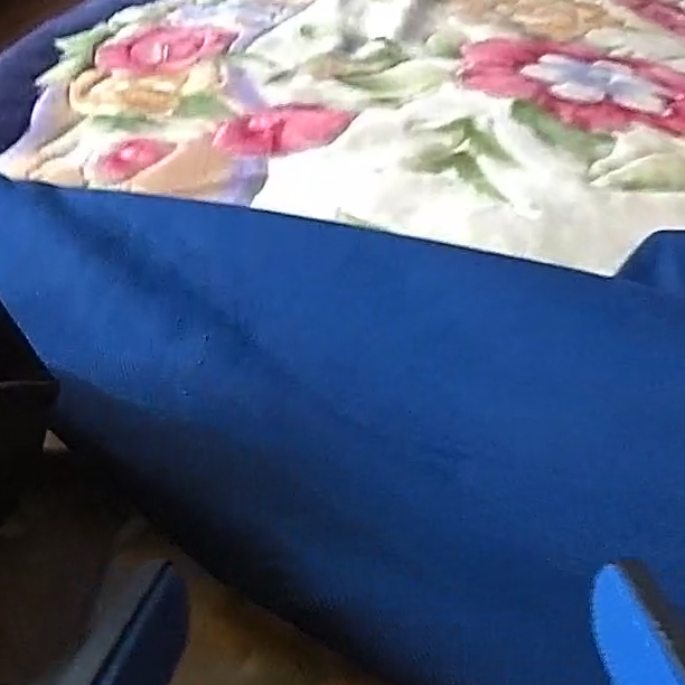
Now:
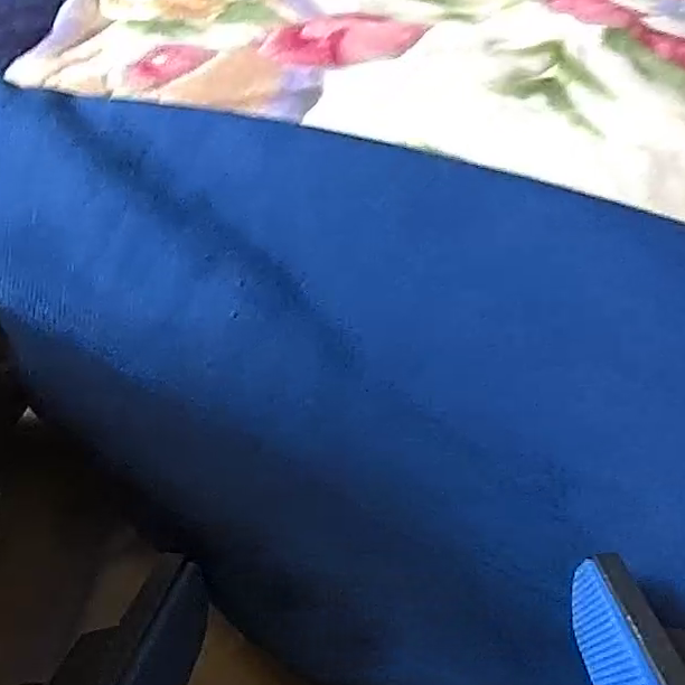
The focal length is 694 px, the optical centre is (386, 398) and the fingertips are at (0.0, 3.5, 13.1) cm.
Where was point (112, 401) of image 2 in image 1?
[114, 424]
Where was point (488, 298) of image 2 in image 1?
[395, 337]
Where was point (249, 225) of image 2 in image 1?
[210, 290]
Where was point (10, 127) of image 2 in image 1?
[9, 213]
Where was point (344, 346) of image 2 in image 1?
[291, 378]
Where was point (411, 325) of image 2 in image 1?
[336, 361]
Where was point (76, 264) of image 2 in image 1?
[75, 324]
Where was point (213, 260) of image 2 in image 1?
[183, 318]
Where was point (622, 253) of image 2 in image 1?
[512, 295]
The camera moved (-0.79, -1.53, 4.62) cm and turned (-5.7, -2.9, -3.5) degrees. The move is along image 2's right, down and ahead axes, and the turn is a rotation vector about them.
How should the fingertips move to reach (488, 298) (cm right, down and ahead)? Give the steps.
Match in image 1: (395, 337)
Lens distortion: small
Without the rotation = (395, 337) rotated by (5.7, 2.9, 3.5) degrees = (436, 268)
Disparity in x = 436 − 488 = -52 px
Pixels from centre = 436 − 386 = 50 px
Depth = (focal length × move right − pixels from centre × move ahead) / disparity = (694 × (-0.79) − 50 × 4.62) / (-52) = (-548.26 − 231) / (-52) = -779.26 / (-52) = 15.0 cm
Right of the camera = (x − centre x) × depth / focal length = (488 − 386) × 15.0 / 694 = 2.2 cm
Down from the camera = (y − centre y) × depth / focal length = (298 − 398) × 15.0 / 694 = -2.2 cm
Offset = (right, down, depth) − fingertips = (2.2, -2.2, 15.0) − (0.0, 3.5, 13.1) = (2.2, -5.7, 1.9) cm
Between the fingers? no
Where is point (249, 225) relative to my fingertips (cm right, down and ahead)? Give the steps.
Match in image 1: (210, 290)
Lens distortion: too large to triangulate
Depth ≈ 18.4 cm
Right of the camera ≈ -3.8 cm
Down from the camera ≈ -4.8 cm
Offset = (right, down, depth) − fingertips = (-3.8, -4.8, 18.4) − (0.0, 3.5, 13.1) = (-3.8, -8.3, 5.3) cm
Between the fingers? no
